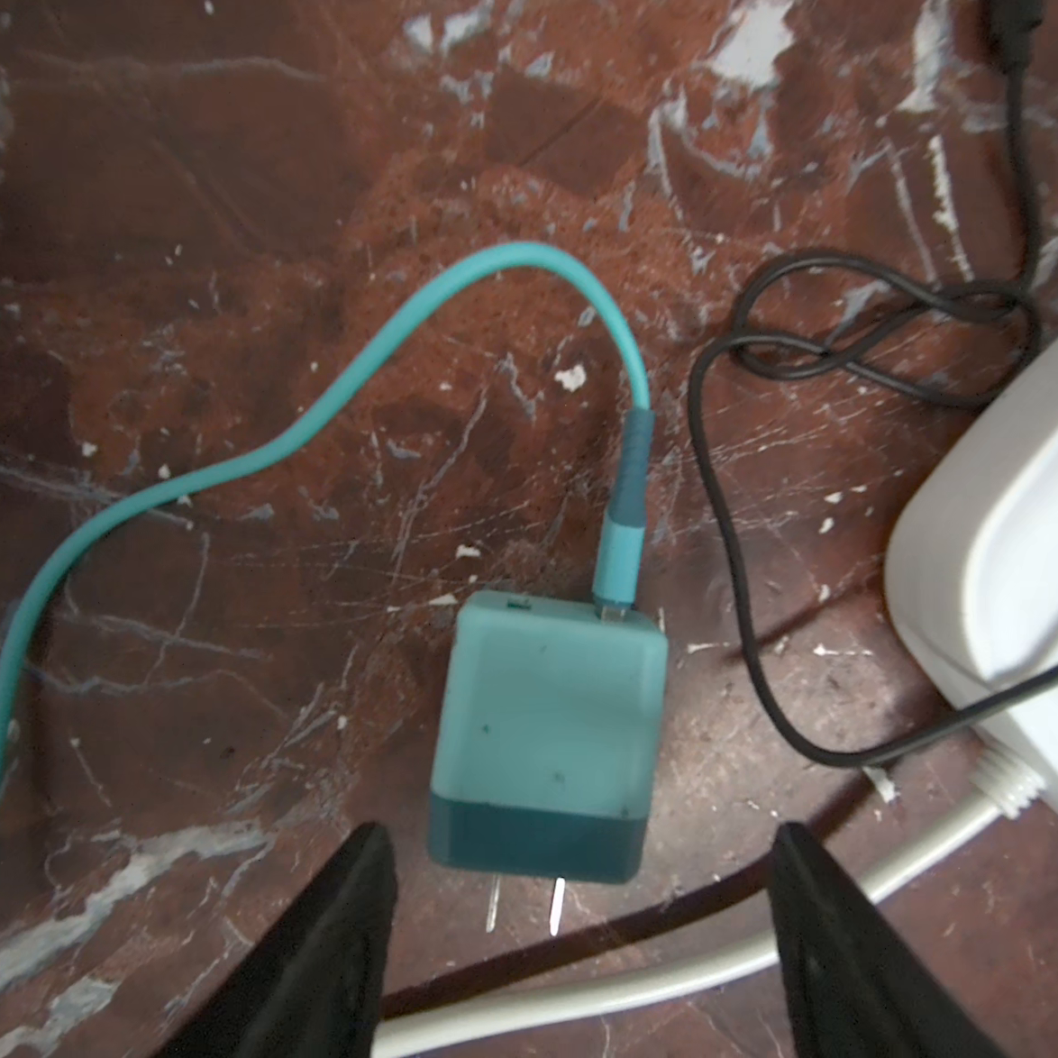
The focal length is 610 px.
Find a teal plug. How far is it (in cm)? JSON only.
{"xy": [553, 699], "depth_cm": 11.0}
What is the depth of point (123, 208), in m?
0.124
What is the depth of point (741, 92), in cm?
13.2
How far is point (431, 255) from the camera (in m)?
0.129
